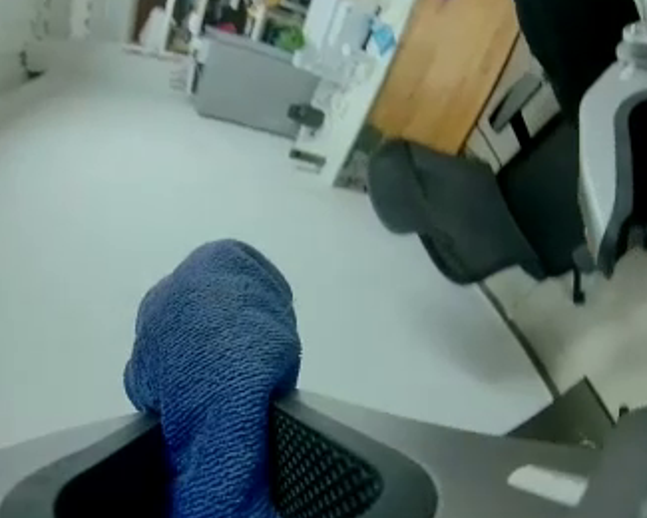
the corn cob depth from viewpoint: Corn cob not found
